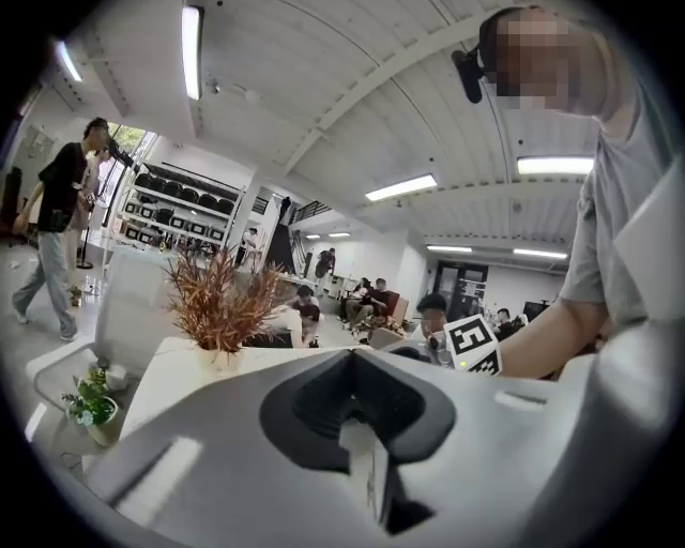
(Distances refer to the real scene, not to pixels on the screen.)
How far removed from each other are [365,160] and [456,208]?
1.981 metres

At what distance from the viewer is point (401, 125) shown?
57.16 inches

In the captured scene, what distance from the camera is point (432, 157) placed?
1.771 m

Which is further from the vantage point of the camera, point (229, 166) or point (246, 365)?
point (229, 166)

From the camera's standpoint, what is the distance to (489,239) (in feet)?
10.294

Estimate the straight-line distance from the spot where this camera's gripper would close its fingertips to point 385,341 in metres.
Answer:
0.866

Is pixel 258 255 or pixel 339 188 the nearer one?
pixel 339 188

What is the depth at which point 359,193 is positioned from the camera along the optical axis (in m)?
3.285

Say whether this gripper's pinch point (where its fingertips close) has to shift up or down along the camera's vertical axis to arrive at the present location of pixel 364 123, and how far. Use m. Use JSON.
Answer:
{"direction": "up", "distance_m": 1.892}

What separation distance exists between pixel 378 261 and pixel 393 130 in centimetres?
334.0

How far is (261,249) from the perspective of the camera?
4852mm

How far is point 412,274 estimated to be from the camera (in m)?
4.472

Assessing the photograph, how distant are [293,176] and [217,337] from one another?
12.058 feet

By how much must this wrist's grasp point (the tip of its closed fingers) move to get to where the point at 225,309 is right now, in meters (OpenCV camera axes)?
(-0.193, 0.004, 0.103)

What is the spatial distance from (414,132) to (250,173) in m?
6.355

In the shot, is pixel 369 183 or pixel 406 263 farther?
pixel 406 263

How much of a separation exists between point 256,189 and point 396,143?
2.596 metres

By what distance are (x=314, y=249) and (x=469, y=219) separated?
4.495 meters

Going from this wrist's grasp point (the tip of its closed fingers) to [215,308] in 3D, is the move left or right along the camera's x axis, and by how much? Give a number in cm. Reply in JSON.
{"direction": "left", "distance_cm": 20.6}

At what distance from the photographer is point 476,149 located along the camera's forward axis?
1.328 meters

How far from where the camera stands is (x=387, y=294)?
12.890 feet

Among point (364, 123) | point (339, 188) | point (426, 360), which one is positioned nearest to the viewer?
point (426, 360)

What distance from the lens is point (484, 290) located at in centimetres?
412.8

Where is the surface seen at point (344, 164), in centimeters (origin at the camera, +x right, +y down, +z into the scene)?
(-2.2, -186.6, 247.9)

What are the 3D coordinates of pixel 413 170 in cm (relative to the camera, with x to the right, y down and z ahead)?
(105.6, -157.8, 215.1)

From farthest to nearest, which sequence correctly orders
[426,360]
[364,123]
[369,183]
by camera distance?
[369,183]
[364,123]
[426,360]

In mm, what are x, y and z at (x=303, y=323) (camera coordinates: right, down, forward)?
(-379, 466, 1400)
